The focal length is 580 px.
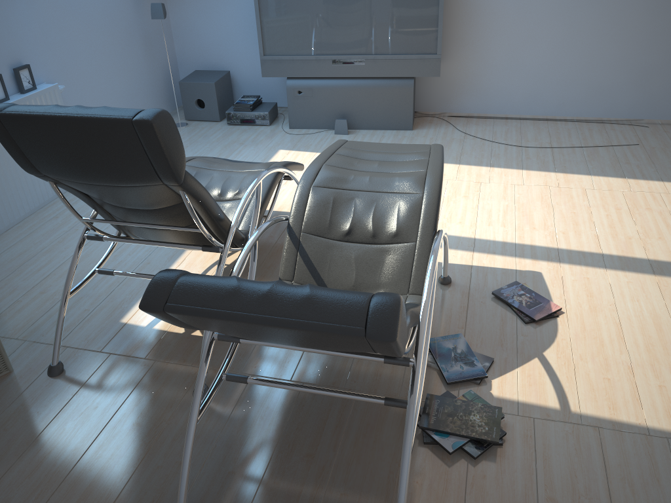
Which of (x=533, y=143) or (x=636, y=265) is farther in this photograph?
(x=533, y=143)

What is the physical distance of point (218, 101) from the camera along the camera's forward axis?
234 inches

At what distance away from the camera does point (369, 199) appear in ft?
9.25

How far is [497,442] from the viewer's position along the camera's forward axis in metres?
2.24

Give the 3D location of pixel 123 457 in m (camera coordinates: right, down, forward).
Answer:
(-0.85, 0.82, 2.32)

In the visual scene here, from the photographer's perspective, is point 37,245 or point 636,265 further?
point 37,245

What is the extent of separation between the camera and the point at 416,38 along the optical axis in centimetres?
518

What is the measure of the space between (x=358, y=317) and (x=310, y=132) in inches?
171

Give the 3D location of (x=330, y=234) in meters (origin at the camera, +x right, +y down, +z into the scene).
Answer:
(-0.02, -0.08, 2.77)

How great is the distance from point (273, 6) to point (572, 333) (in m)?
3.94

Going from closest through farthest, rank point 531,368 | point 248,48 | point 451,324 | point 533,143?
1. point 531,368
2. point 451,324
3. point 533,143
4. point 248,48

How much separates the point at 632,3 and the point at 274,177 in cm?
374

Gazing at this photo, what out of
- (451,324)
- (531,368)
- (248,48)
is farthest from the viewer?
(248,48)

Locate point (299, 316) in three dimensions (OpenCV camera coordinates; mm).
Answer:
(-97, 173, 1542)

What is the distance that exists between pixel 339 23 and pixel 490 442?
13.5ft

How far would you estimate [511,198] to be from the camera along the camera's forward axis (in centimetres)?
419

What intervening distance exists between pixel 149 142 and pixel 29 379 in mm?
1407

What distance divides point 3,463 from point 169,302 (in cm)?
131

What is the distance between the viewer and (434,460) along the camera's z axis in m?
2.25

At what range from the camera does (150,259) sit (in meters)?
3.67

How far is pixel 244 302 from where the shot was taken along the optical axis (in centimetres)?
159

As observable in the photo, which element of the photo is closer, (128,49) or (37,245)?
(37,245)

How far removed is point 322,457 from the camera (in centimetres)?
228
